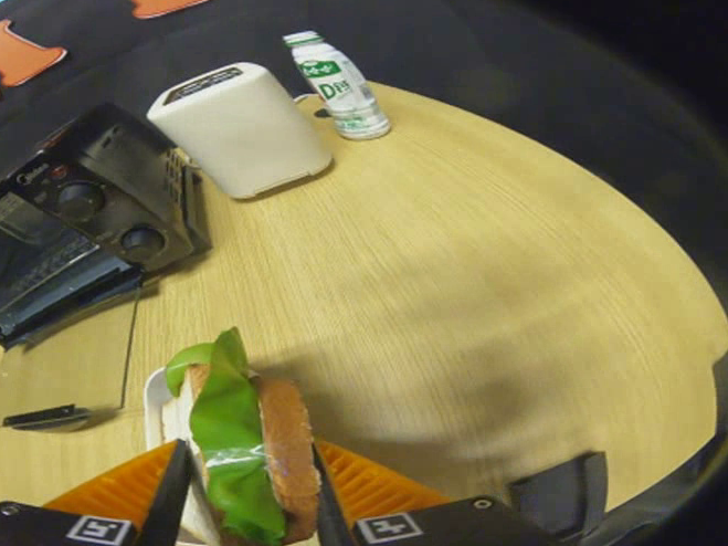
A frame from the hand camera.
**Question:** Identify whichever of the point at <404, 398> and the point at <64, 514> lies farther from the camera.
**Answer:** the point at <404, 398>

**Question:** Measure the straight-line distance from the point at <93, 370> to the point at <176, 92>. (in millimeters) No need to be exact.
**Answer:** around 344 millimetres

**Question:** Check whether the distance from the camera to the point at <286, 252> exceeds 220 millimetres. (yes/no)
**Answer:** yes

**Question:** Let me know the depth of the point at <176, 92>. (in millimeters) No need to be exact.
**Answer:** around 274 millimetres

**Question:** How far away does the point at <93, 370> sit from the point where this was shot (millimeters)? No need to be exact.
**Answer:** around 286 millimetres

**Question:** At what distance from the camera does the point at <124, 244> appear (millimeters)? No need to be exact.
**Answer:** around 253 millimetres

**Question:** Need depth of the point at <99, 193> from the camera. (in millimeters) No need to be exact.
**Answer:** around 205 millimetres

